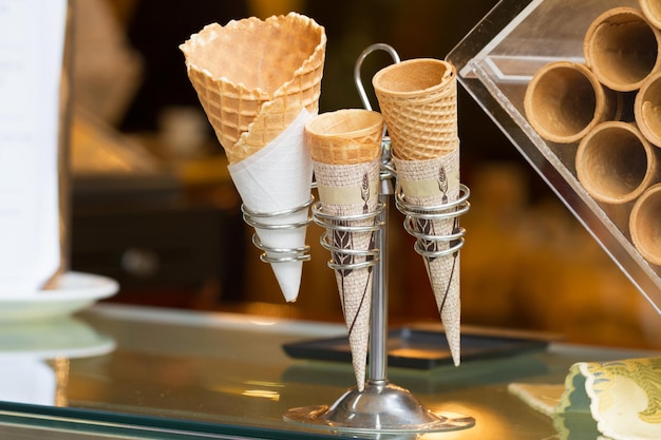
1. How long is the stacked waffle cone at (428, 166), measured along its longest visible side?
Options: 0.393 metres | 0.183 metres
0.183 metres
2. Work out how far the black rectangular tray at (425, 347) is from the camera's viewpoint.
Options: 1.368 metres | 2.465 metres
1.368 metres
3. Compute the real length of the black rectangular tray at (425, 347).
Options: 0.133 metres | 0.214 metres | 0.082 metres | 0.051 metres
0.214 metres
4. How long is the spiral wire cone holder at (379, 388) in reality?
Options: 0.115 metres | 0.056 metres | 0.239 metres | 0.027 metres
0.239 metres
